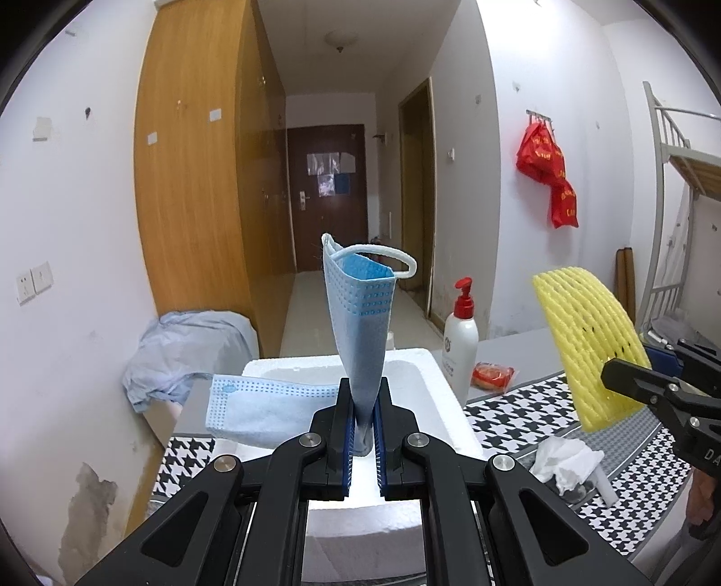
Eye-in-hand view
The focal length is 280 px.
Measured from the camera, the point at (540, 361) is 48.1 cm away.
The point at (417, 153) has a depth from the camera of 237.7 cm.
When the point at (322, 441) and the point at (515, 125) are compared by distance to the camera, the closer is the point at (322, 441).
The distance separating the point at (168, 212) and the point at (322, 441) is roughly 144.5 cm.
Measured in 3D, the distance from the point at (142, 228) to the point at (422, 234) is 247.0 cm.
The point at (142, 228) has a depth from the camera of 103.8 cm.
